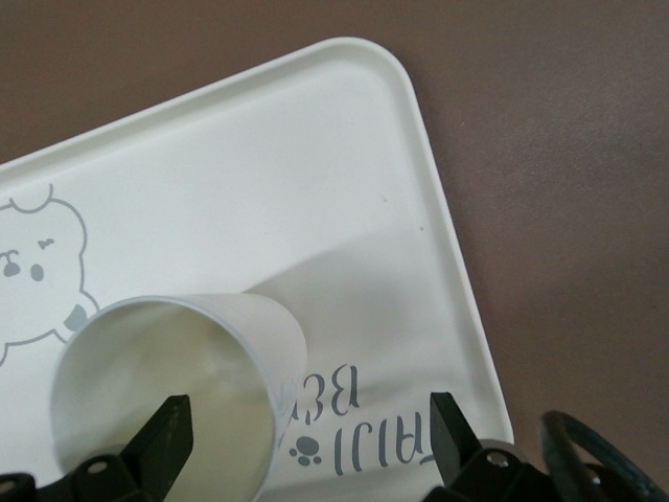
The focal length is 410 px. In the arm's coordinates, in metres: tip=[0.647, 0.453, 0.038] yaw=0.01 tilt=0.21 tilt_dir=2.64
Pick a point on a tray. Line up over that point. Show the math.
Tray: pixel (282, 182)
Where the gripper would land: (328, 373)
Error right in the picture ≈ -0.021 m
Error up in the picture ≈ 0.094 m
Picture right, in the arm's axes = (cos(yaw), sin(yaw)) = (cos(0.01), sin(0.01)) = (1.000, 0.010)
Picture up, in the arm's axes = (-sin(yaw), cos(yaw)) = (-0.010, 1.000)
Move = error right × picture right + error up × picture up = -0.021 × (1.000, 0.010) + 0.094 × (-0.010, 1.000) = (-0.022, 0.094) m
Goal = tip + move = (0.647, 0.453) + (-0.022, 0.094) = (0.625, 0.547) m
Length of the move = √((-0.022)² + 0.094²) = 0.097 m
Lined up before moving (within 0.02 m)? 0.097 ≥ 0.02, so no
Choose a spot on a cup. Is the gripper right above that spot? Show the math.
Cup: pixel (231, 350)
Where the gripper would land: (328, 373)
Error right in the picture ≈ -0.048 m
Error up in the picture ≈ 0.010 m
Picture right, in the arm's axes = (cos(yaw), sin(yaw)) = (cos(0.01), sin(0.01)) = (1.000, 0.010)
Picture up, in the arm's axes = (-sin(yaw), cos(yaw)) = (-0.010, 1.000)
Move = error right × picture right + error up × picture up = -0.048 × (1.000, 0.010) + 0.010 × (-0.010, 1.000) = (-0.048, 0.010) m
Goal = tip + move = (0.647, 0.453) + (-0.048, 0.010) = (0.599, 0.463) m
Length of the move = √((-0.048)² + 0.010²) = 0.049 m
Lined up (within 0.02 m)? 0.049 ≥ 0.02, so no
